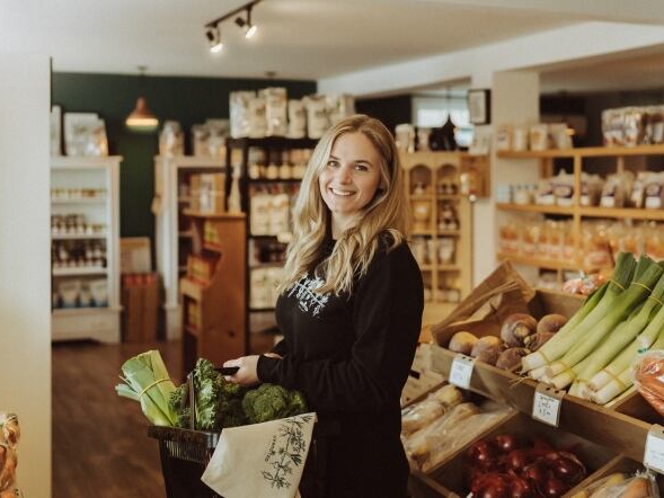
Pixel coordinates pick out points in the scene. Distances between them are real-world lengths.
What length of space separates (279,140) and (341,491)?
16.9 ft

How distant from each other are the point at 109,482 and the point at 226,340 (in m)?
2.23

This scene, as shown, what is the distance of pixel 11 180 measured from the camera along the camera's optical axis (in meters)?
4.33

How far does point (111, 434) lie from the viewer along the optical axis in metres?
6.53

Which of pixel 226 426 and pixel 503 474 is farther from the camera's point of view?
pixel 503 474

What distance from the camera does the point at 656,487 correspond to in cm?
259

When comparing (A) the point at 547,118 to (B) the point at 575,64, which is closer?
(B) the point at 575,64

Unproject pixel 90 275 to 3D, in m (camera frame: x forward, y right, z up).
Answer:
(10.60, -2.52, -0.28)

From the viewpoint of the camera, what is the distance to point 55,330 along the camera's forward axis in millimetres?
10068

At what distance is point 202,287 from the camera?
748 centimetres

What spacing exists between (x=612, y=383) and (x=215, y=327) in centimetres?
504

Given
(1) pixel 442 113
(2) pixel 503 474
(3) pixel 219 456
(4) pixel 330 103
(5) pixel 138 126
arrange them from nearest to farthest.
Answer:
(3) pixel 219 456
(2) pixel 503 474
(4) pixel 330 103
(5) pixel 138 126
(1) pixel 442 113

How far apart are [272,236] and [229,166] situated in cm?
76

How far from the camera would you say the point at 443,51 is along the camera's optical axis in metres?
8.80

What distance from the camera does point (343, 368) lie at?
2245 millimetres

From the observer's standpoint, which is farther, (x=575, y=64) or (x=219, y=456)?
(x=575, y=64)

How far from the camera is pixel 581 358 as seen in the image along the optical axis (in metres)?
2.99

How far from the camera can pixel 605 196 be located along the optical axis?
7041 mm

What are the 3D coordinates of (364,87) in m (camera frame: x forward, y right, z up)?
(10.61, 0.34, 1.68)

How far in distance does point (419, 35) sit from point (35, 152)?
4.18m

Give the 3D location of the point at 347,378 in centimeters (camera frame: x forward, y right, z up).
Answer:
(223, 3, -28)

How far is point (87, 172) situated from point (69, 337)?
1.72m

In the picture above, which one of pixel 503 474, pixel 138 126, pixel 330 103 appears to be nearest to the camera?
pixel 503 474
